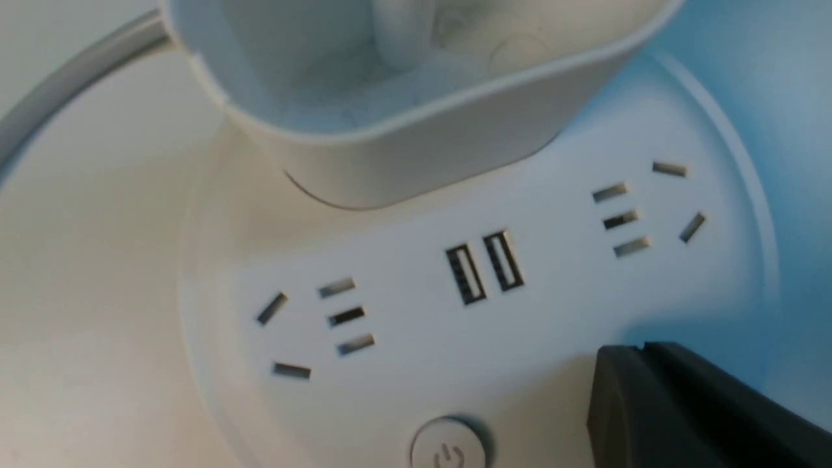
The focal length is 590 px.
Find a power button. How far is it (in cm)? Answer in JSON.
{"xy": [446, 442], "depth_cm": 12.7}
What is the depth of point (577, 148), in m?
0.14
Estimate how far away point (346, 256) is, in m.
0.14
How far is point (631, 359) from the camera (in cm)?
10.7
